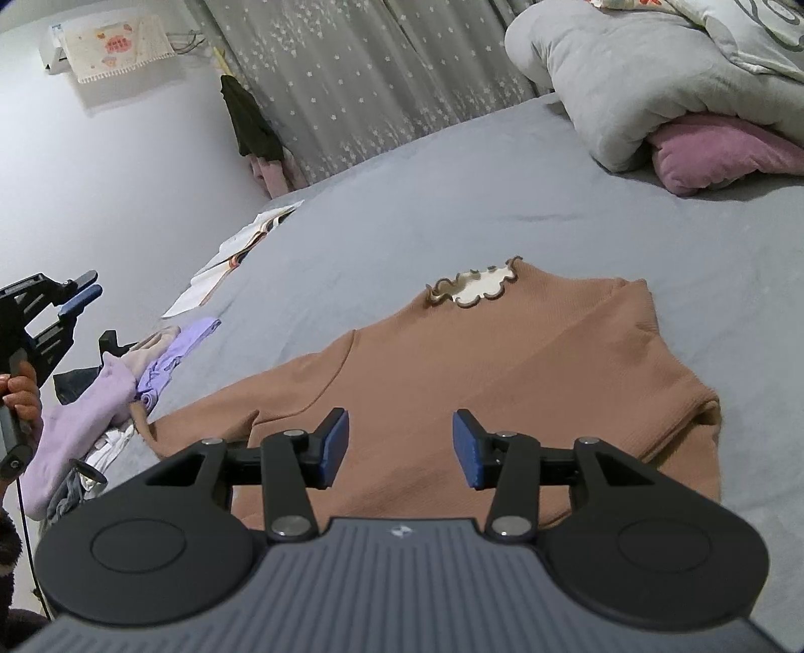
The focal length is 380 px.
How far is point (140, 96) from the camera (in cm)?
156.3
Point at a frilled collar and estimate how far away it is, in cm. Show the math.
Position in the image: (475, 286)
Opposite edges: (425, 302), (517, 274)
Apparent size = √((517 - 425)² + (302 - 274)²) = 96 px
True size ≈ 9.2 cm
Depth = focal length · true size / apparent size = 380 · 9.2 / 96 = 36.4 cm
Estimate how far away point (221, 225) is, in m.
2.09
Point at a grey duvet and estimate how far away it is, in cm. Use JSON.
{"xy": [627, 85], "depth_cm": 30.8}
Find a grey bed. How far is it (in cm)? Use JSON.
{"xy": [452, 200], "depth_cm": 60.2}
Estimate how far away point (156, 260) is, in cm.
170.1
